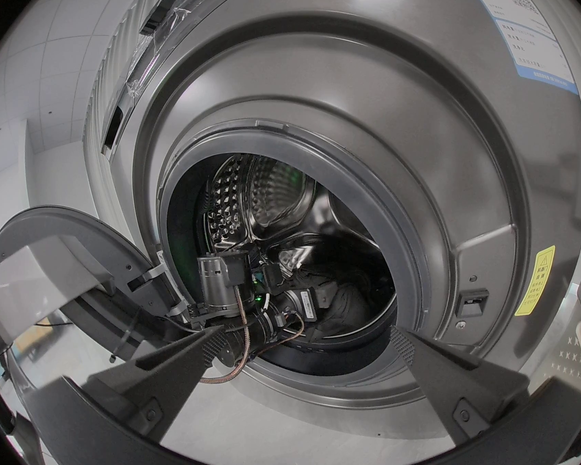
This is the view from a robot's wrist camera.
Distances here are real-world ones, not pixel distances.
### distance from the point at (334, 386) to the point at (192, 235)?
Looks like 31 centimetres.

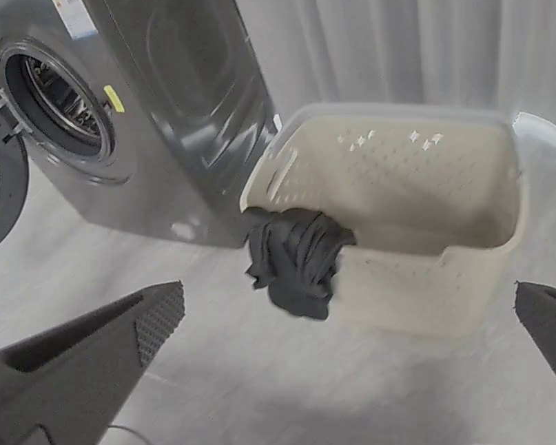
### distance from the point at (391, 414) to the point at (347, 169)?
Looks like 47 centimetres.

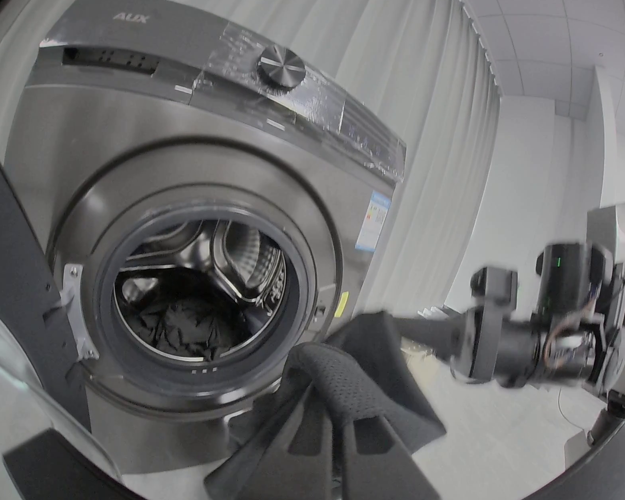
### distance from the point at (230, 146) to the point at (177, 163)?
Looks like 6 centimetres.

